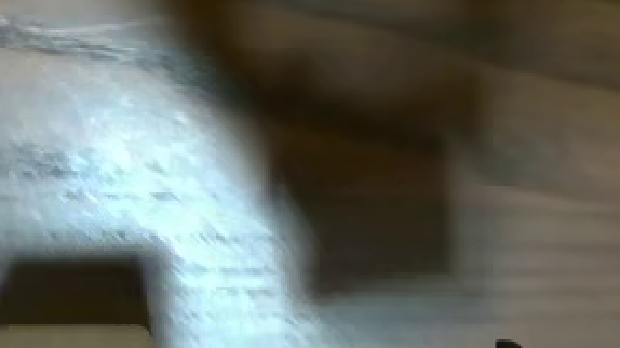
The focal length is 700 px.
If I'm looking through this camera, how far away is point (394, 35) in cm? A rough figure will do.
around 10 cm
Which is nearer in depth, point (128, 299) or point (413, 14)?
point (413, 14)
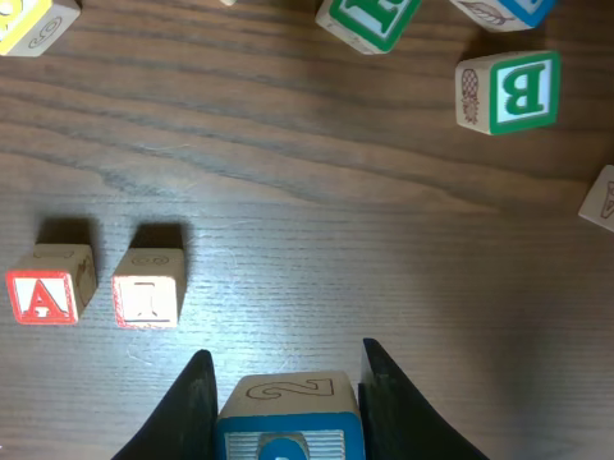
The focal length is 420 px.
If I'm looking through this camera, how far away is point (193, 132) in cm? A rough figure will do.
around 20 cm
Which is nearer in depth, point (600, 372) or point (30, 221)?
point (30, 221)
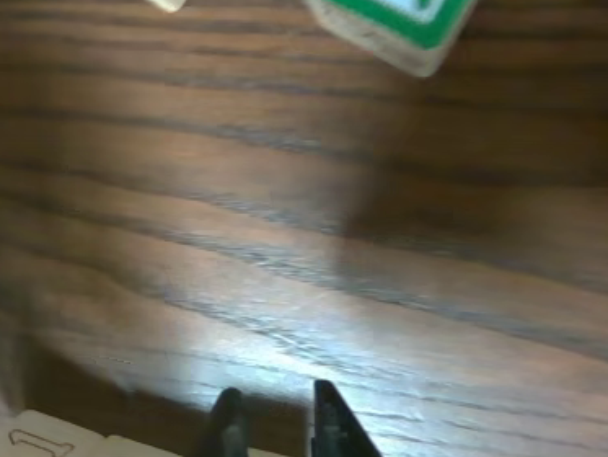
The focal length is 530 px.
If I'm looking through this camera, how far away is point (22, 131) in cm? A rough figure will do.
around 15 cm
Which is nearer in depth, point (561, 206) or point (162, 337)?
point (561, 206)
